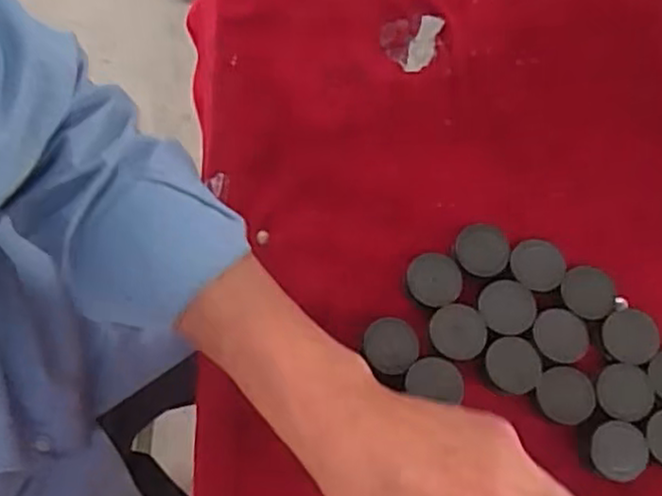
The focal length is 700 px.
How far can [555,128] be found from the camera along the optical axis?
1.549ft

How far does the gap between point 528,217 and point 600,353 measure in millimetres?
93

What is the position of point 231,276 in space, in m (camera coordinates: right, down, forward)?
(-0.050, 0.014, 0.347)

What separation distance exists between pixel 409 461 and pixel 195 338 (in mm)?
125

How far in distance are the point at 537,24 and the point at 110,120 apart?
0.31 metres

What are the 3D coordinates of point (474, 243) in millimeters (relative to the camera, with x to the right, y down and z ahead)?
(87, -2, 432)

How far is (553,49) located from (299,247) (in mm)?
228

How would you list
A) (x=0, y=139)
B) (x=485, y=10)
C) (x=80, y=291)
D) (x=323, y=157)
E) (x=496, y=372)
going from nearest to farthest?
(x=0, y=139) → (x=80, y=291) → (x=496, y=372) → (x=323, y=157) → (x=485, y=10)

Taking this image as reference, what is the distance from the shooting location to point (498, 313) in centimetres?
41.9

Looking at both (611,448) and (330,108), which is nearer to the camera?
(611,448)

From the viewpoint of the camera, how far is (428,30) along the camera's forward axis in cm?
49.7

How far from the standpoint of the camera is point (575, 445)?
1.321 feet

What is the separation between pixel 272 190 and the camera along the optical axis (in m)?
0.45

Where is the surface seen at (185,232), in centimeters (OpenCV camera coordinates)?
(-7.3, -0.7, 34.6)

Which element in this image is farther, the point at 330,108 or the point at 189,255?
the point at 330,108

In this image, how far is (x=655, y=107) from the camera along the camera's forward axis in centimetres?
48.1

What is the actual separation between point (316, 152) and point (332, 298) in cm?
10.0

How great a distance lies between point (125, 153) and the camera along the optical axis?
0.36 meters

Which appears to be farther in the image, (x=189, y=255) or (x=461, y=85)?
(x=461, y=85)

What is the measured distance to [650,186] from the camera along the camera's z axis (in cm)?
45.6

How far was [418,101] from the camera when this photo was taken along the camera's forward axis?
1.581 ft

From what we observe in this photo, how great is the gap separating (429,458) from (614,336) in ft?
0.62

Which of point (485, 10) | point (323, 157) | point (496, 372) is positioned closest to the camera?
point (496, 372)
